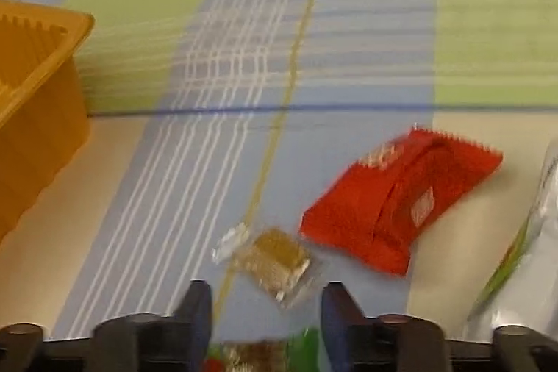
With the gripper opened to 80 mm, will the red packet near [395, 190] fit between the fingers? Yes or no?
Yes.
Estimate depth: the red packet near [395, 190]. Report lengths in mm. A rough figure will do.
184
